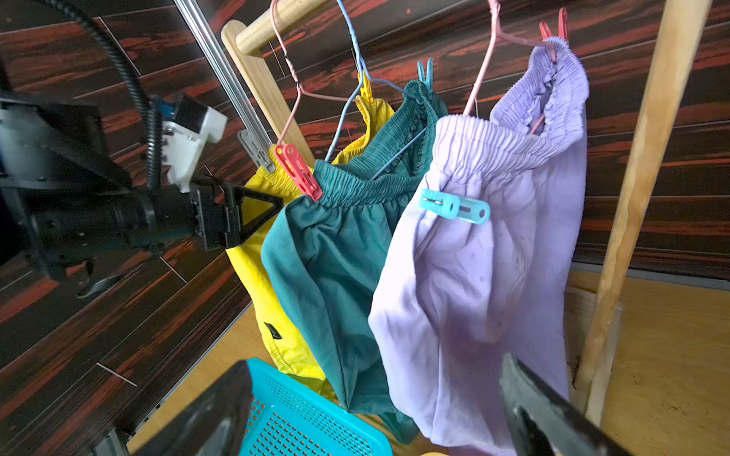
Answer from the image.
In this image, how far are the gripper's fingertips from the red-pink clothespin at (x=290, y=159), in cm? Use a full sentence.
Right now, the red-pink clothespin at (x=290, y=159) is 18.6cm from the gripper tips.

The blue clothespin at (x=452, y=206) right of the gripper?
Yes

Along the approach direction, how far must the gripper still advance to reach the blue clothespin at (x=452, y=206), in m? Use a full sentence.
The approach-axis offset between the TCP and the blue clothespin at (x=452, y=206) is 0.075m.

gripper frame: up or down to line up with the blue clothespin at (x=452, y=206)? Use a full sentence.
To aim directly at the blue clothespin at (x=452, y=206), the end effector must shift, in its own frame, up.

